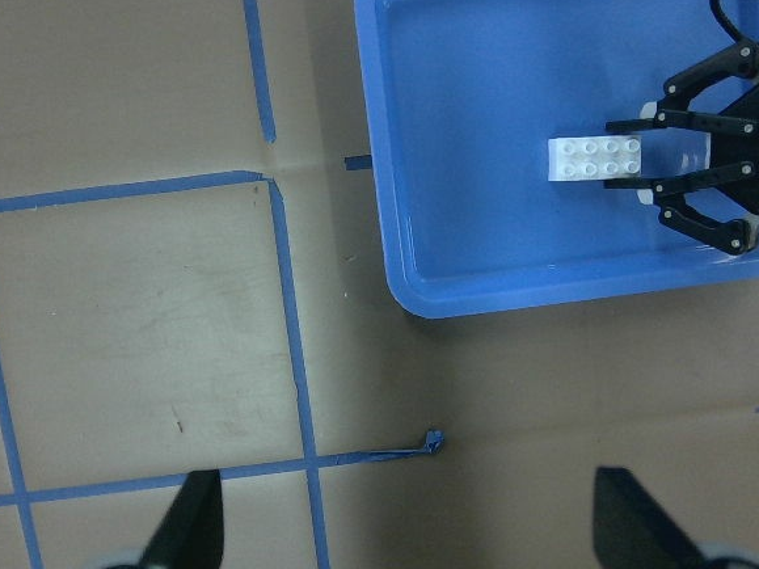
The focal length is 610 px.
Moving straight along its axis, the tool tip reaches the level of the white block located at <583, 156> after 30.9 cm.
Centering the claw on the white block located at <583, 156> means moving it 15.0 cm to the right and 9.8 cm up.
